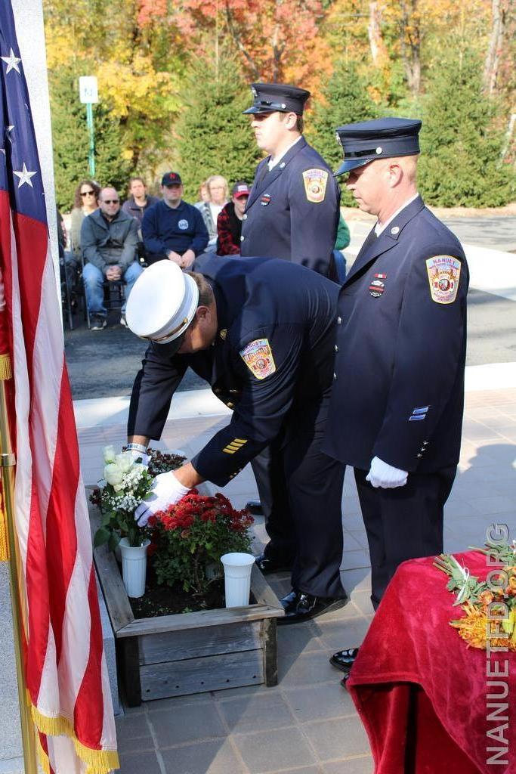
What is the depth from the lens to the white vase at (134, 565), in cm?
356.1
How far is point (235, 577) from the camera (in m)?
3.447
